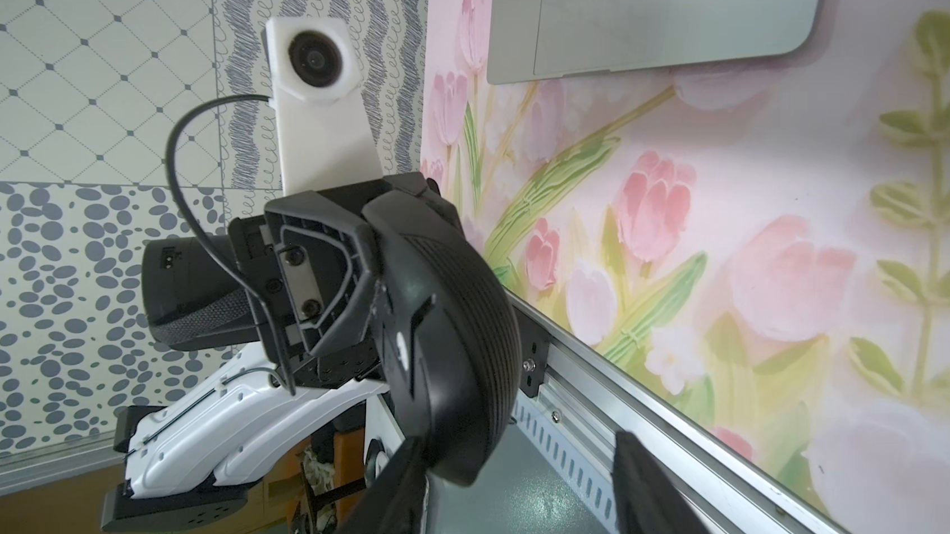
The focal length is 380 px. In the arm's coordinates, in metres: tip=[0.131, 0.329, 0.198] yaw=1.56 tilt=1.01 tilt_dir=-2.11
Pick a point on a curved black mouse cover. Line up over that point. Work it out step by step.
Curved black mouse cover: pixel (444, 324)
Where the gripper would land: (518, 455)
Offset right in the picture ≈ -0.006 m
Offset up in the picture ≈ 0.032 m
Picture right, in the arm's axes = (cos(yaw), sin(yaw)) = (cos(1.56), sin(1.56)) = (0.011, 1.000)
Picture up, in the arm's axes = (-sin(yaw), cos(yaw)) = (-1.000, 0.011)
Move = offset right × picture right + offset up × picture up = -0.006 × (0.011, 1.000) + 0.032 × (-1.000, 0.011) = (-0.032, -0.006) m
New position = tip + move = (0.131, 0.329) + (-0.032, -0.006) = (0.099, 0.323) m
Length of the move = √((-0.032)² + (-0.006)²) = 0.033 m
Lined up before the move (within 0.02 m)? 0.033 ≥ 0.02, so no
